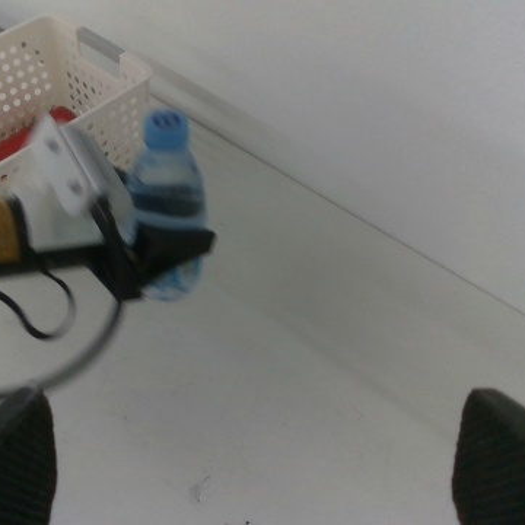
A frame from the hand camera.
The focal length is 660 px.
The along-axis distance from the fingertips to the bottle @ (x=169, y=204) works out to 337 mm.
The left/right displacement of the bottle @ (x=169, y=204) relative to the tool tip is 41 mm to the left.
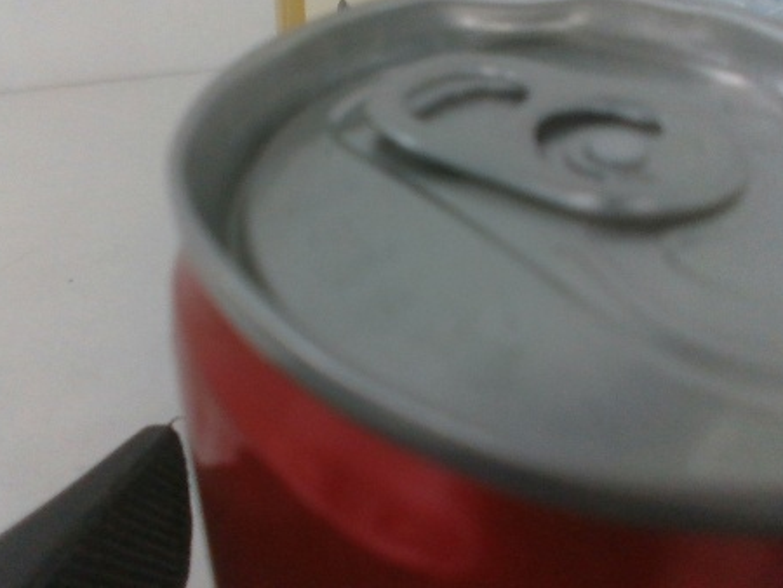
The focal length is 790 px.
The along-axis distance from the fingertips to the can @ (x=573, y=310) works out to 177 mm.
The left/right displacement of the can @ (x=573, y=310) relative to the tool tip is 63 mm to the right.
